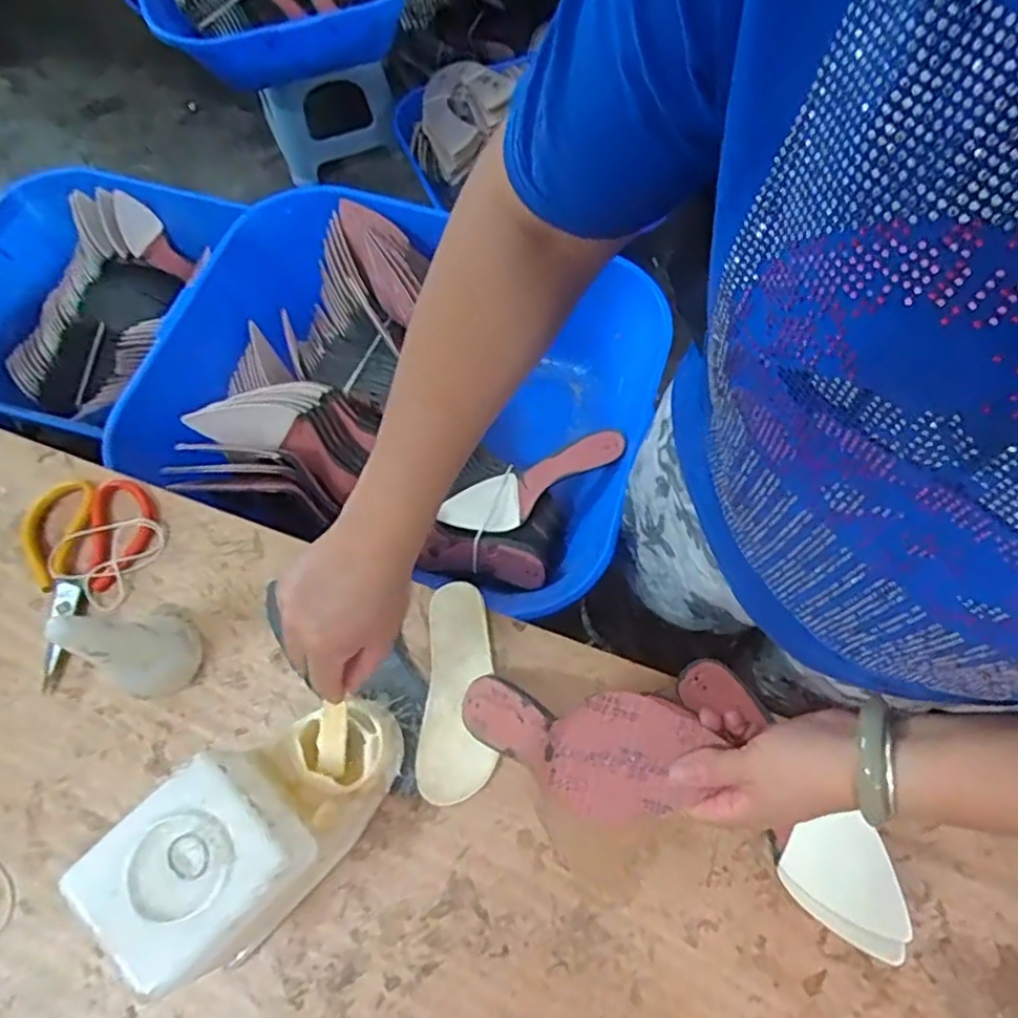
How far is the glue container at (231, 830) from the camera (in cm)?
50.1
